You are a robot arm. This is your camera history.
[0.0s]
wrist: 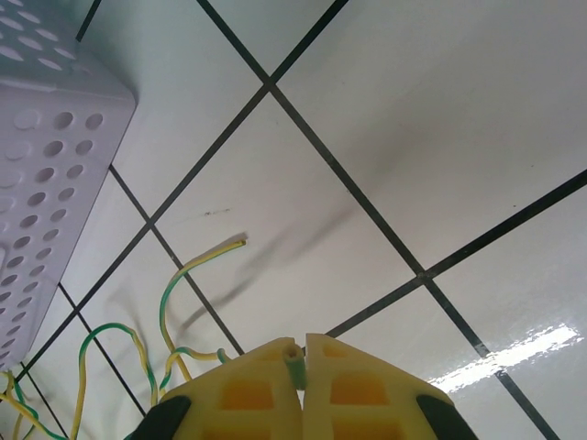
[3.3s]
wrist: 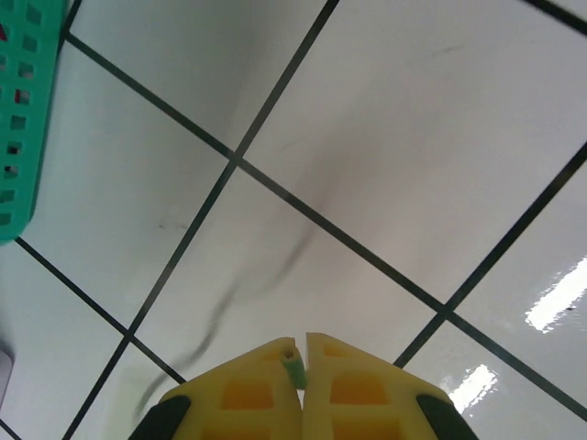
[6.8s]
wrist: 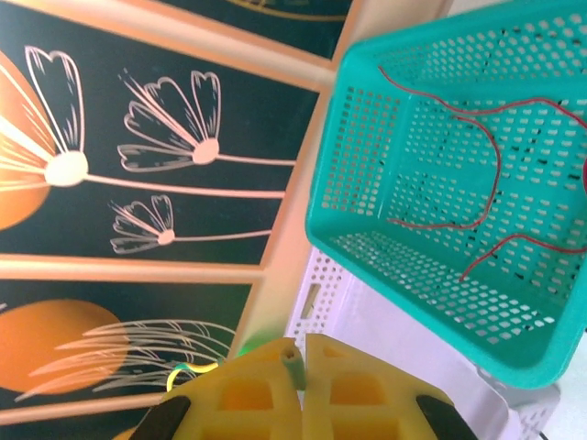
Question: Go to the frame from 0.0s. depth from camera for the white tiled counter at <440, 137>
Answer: Looks like 12.8 cm.

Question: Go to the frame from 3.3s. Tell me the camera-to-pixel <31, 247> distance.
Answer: Maybe 18.1 cm.

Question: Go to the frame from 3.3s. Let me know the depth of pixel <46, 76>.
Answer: Roughly 15.6 cm.

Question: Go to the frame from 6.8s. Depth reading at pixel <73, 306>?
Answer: It's 56.0 cm away.

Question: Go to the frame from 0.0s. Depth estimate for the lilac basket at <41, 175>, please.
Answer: About 16.2 cm from the camera.

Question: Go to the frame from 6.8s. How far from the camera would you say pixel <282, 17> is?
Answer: 43.1 cm or so.

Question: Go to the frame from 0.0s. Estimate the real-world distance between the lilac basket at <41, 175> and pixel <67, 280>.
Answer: Just about 10.2 cm.

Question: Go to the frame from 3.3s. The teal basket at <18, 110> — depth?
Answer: That's 14.7 cm.

